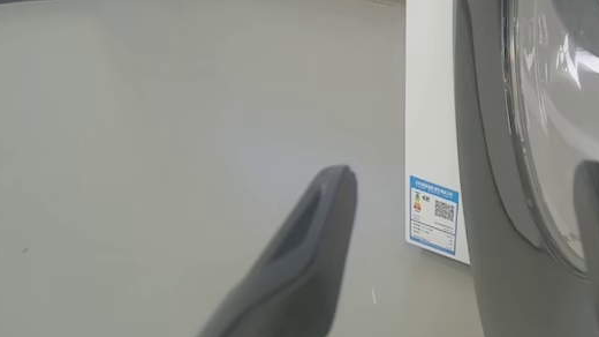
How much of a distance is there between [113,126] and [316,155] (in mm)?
399

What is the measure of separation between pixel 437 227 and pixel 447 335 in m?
0.134

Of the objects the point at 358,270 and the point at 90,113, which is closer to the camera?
the point at 358,270

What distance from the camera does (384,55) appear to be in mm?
1294

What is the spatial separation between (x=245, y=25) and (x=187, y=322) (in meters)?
0.912

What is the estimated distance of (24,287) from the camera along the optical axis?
33.93 inches

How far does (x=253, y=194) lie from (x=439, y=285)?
1.132 feet

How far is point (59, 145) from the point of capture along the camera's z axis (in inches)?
44.74

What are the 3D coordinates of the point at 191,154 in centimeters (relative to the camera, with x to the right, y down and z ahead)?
(-17.6, -2.5, 106.4)

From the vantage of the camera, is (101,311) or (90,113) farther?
(90,113)

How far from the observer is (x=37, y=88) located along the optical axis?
4.391 ft

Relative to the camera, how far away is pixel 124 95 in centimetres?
126.8

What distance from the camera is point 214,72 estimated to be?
1.318 meters

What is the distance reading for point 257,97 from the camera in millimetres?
1205

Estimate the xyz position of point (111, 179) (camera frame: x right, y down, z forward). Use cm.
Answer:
(-29.4, 1.7, 103.6)

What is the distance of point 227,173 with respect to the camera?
3.300 ft

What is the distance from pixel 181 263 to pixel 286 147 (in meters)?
0.289

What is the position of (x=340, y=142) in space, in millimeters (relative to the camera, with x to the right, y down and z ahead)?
(75, -44, 1040)

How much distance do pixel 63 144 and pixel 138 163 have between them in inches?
6.42

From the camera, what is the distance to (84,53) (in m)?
1.459
